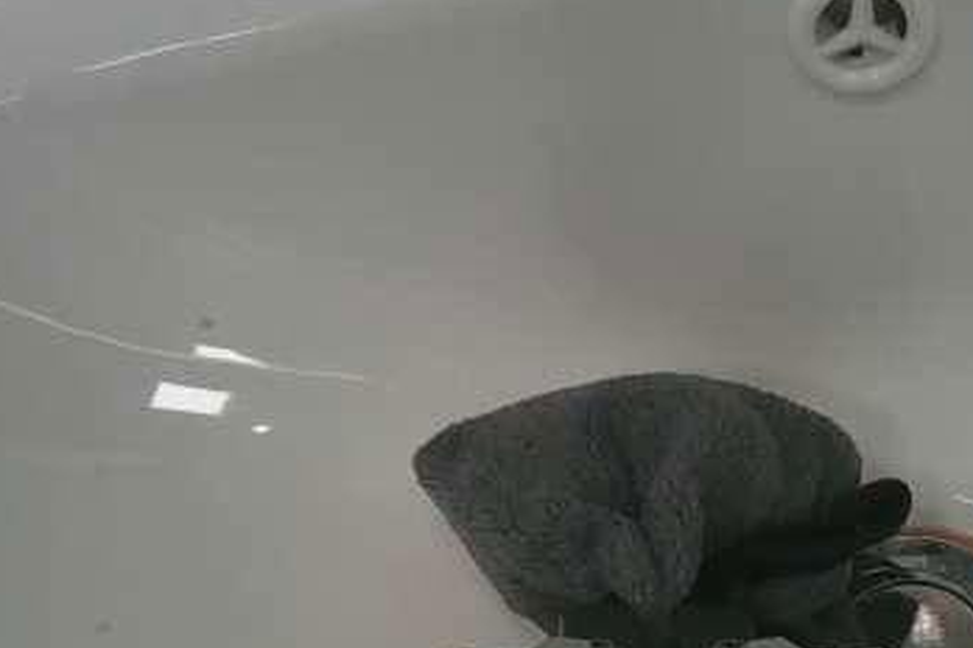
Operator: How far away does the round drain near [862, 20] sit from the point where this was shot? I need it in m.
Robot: 0.212
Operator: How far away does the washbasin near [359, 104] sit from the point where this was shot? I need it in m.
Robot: 0.246
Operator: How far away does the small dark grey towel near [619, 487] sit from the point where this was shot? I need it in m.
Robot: 0.216
